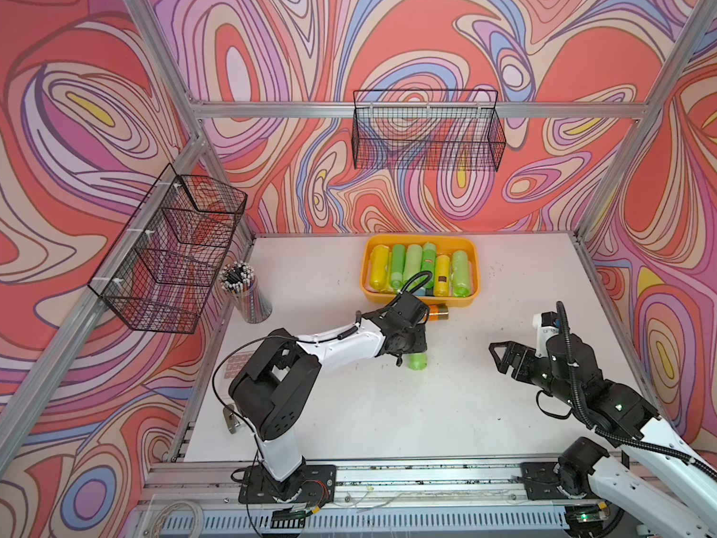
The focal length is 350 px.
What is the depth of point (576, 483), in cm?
65.6
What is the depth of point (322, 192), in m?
1.133
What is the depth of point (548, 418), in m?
0.638
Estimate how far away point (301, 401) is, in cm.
47.7
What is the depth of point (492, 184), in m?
1.120
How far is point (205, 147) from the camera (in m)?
0.950
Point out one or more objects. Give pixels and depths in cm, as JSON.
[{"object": "yellow trash bag roll", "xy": [379, 262], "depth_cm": 104.2}, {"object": "green yellow trash bag roll", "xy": [442, 284], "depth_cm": 99.0}, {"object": "aluminium base rail", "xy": [433, 486], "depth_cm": 75.8}, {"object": "cup of pens", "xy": [239, 281], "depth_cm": 87.1}]
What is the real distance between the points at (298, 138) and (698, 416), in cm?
120.5
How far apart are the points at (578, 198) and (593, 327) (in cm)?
43.3
